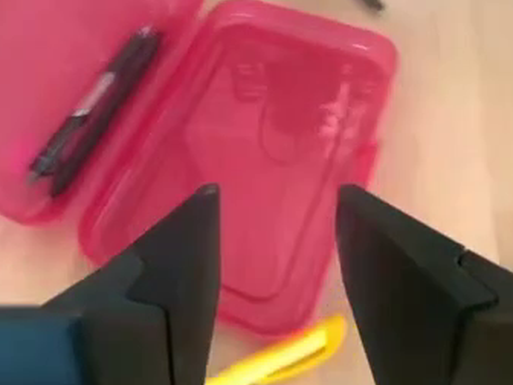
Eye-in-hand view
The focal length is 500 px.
**Question:** If this photo were flipped left to right, would the yellow pen seen at (307, 350) appear to the left or right of the black pen seen at (130, 72)?
A) left
B) right
**Answer:** A) left

**Question:** Starting a slow downward pan at the top of the picture, which would a viewer see before the other: the black pen seen at (130, 72) or the yellow pen seen at (307, 350)?
A) the yellow pen
B) the black pen
**Answer:** B) the black pen

**Question:** Scanning upward from the bottom edge of the image, which of the yellow pen seen at (307, 350) or the black pen seen at (130, 72) do you hit first?
A) the yellow pen
B) the black pen
**Answer:** A) the yellow pen

**Question:** Measuring each object's horizontal distance from the right edge of the image, which is farther, the black pen seen at (130, 72) or the yellow pen seen at (307, 350)?
A) the yellow pen
B) the black pen
**Answer:** B) the black pen

